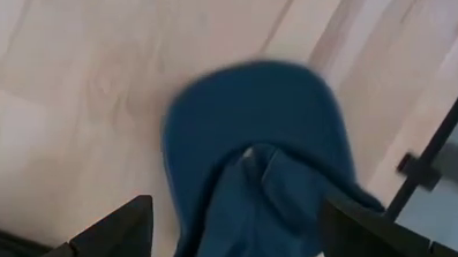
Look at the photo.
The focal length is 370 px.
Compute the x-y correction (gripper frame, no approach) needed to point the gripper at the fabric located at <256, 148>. Right by 4.4 cm, down by 7.1 cm.
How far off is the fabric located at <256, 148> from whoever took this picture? 35.6 cm.
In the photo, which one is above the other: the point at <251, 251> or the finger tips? The finger tips.
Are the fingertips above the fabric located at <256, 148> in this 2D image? No.
